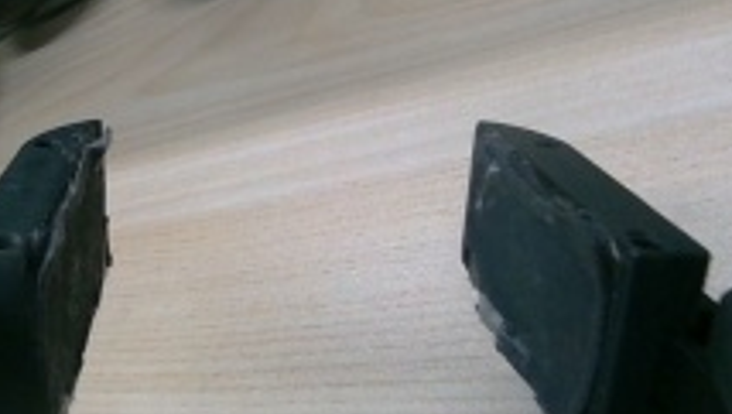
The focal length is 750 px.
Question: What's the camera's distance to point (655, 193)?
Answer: about 0.130 m

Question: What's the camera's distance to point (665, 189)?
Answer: about 0.130 m

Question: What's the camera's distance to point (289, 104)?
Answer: about 0.188 m

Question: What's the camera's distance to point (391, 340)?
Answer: about 0.139 m

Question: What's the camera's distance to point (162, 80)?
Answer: about 0.224 m

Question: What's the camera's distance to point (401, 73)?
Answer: about 0.173 m

